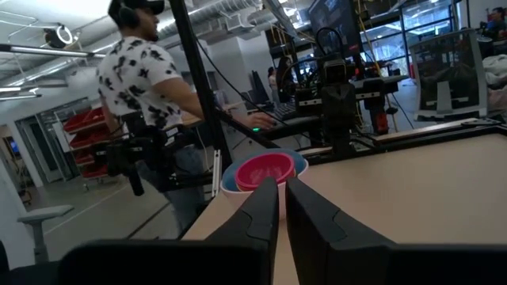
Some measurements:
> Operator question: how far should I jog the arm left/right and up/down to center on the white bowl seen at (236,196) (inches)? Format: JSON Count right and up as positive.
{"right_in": -1.8, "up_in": -7.8}
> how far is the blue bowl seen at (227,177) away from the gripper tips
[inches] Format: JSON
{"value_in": 17.2}
